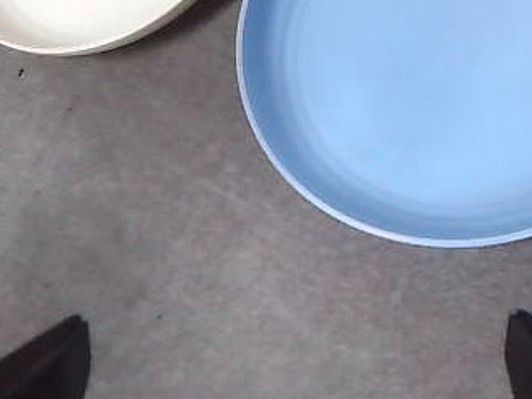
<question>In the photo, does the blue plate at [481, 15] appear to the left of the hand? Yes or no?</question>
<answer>no</answer>
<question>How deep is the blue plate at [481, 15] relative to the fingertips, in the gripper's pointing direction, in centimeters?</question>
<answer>Something like 23.2 cm.</answer>
